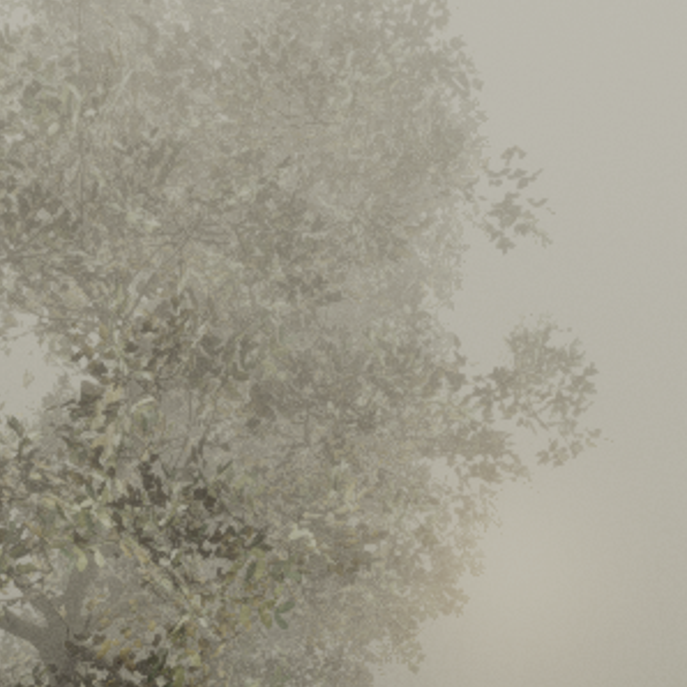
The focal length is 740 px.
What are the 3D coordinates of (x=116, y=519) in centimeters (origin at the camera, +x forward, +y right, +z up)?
(701, -212, -163)

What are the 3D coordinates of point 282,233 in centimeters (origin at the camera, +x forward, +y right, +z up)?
(894, -74, 136)

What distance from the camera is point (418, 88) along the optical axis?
10407 millimetres

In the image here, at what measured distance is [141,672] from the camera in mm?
8442

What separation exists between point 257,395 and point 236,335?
3.63 feet

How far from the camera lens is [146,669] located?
8.17 meters

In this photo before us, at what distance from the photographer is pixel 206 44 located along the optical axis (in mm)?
10119

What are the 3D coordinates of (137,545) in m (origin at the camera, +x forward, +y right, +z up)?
(7.62, -2.09, -2.02)

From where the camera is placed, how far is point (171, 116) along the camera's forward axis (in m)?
10.3

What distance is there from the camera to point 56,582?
50.6 ft

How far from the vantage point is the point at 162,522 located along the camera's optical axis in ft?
20.8

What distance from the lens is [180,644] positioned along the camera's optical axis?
6496 millimetres
